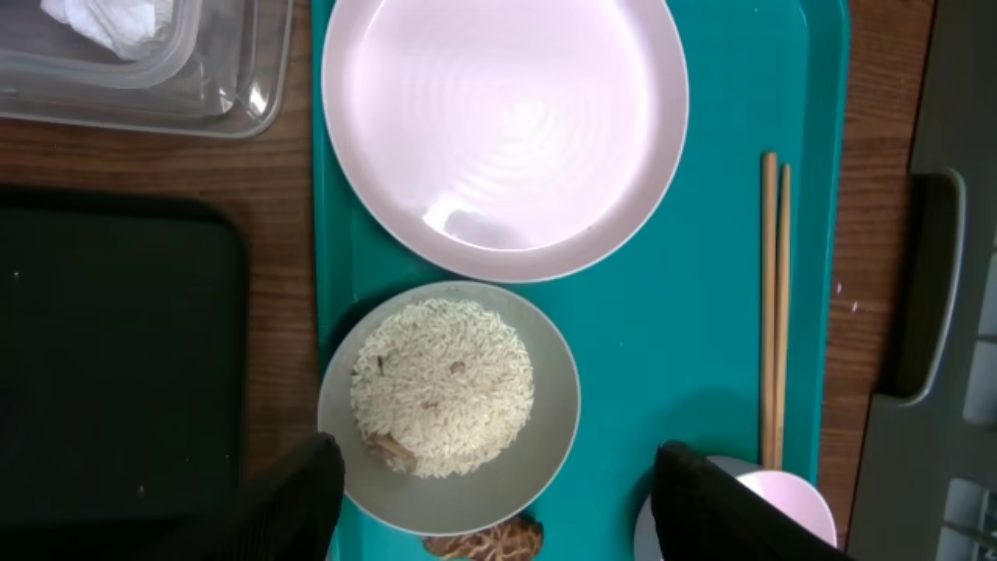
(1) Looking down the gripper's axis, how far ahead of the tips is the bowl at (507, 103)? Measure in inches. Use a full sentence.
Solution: The along-axis distance from the fingertips to the bowl at (507, 103) works out to 8.3 inches.
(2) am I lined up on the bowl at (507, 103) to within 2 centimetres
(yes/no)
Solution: no
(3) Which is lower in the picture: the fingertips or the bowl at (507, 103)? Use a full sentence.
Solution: In the picture, the fingertips appear lower than the bowl at (507, 103).
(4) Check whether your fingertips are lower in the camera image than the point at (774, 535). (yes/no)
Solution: No.
